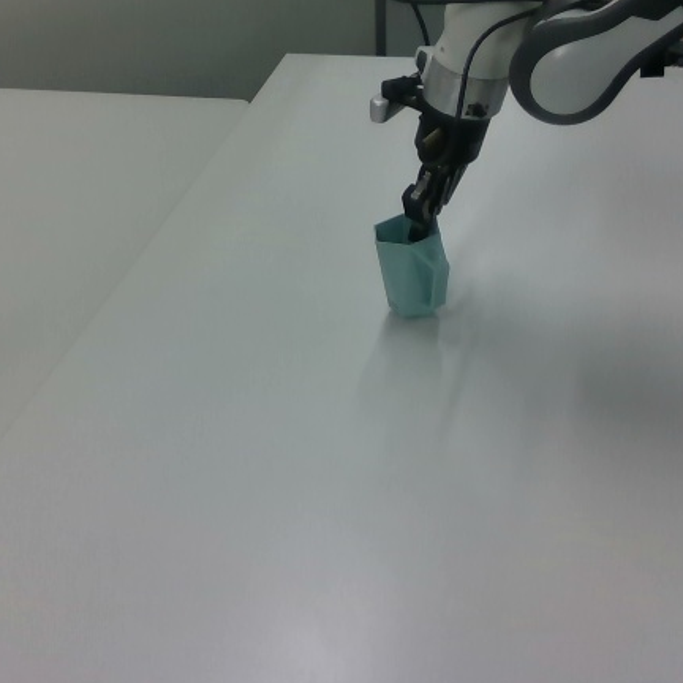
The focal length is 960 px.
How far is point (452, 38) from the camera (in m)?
0.994
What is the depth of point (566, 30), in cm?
87.7
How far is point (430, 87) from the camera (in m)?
1.038
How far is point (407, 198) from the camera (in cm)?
110.0
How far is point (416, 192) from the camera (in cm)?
108.2
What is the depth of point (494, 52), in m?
0.984
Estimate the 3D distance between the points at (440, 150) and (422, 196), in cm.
5.3
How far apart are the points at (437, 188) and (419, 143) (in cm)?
6.0
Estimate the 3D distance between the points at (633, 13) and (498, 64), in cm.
16.5
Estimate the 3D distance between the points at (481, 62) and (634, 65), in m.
0.163
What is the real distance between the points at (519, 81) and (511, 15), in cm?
8.6
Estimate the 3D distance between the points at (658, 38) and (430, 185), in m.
0.303
